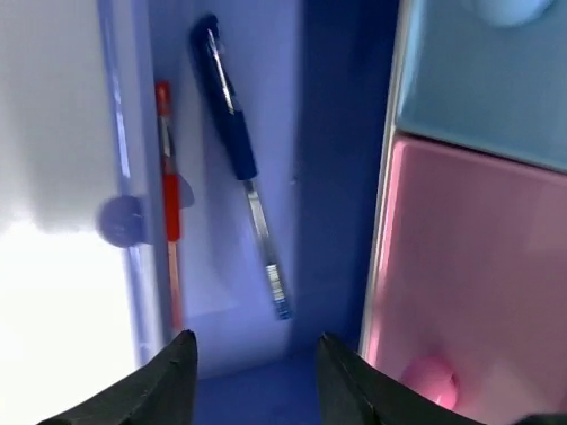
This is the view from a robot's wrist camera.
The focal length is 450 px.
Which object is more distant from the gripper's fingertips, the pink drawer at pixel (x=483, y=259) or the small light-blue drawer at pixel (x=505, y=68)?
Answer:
small light-blue drawer
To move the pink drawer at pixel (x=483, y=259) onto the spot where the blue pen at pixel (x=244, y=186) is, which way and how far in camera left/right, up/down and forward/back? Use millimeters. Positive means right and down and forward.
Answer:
-67, -38, 95
